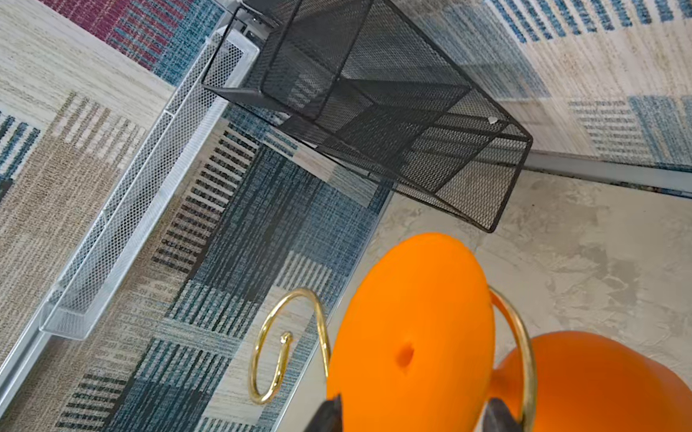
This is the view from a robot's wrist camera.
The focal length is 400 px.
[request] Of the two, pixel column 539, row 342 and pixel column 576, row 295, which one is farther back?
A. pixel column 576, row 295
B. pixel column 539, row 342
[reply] A
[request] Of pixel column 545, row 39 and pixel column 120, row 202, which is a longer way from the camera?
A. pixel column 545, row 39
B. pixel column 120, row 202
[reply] B
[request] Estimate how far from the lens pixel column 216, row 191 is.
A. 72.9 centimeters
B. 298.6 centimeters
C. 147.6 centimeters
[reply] A
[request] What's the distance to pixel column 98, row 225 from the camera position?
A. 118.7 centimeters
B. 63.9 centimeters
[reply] B
